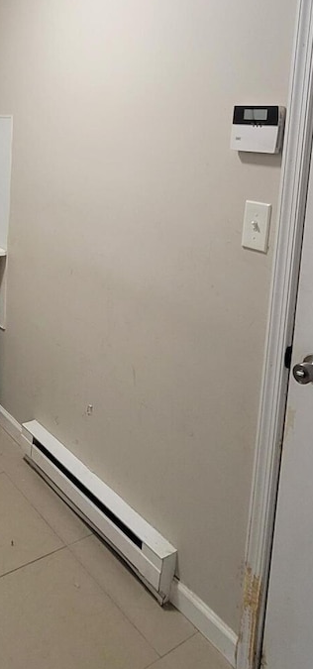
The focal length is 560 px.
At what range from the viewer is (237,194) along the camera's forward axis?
1434mm

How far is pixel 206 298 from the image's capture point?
1.59 meters

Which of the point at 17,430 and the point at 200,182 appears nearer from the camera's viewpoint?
the point at 200,182

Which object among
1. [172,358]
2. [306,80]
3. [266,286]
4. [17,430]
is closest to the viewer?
[306,80]

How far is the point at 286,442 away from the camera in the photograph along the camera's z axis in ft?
4.87

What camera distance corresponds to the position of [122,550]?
2.00 meters

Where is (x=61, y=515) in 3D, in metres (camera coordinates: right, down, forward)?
(-0.36, 0.64, 2.24)

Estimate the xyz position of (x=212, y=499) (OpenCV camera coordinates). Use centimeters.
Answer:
(15, 43, 172)

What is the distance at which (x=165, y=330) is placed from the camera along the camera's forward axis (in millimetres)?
1750

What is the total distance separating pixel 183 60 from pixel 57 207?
838mm

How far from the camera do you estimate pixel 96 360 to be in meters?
2.08

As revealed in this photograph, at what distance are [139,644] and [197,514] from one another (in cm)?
38

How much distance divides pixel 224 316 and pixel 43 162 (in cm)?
108

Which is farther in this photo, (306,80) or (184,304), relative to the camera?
(184,304)

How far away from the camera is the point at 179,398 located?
1.76 meters

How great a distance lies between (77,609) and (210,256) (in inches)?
44.3

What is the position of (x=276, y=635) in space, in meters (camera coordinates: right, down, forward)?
(0.29, 0.72, 1.64)

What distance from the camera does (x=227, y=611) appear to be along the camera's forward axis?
1.76m

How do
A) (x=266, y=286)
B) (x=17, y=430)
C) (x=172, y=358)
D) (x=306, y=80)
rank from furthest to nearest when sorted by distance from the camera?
(x=17, y=430), (x=172, y=358), (x=266, y=286), (x=306, y=80)

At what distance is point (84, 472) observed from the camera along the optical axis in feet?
7.27

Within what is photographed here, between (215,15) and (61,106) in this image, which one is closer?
(215,15)

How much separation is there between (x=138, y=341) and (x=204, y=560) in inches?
25.2

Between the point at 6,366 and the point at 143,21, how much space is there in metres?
1.72
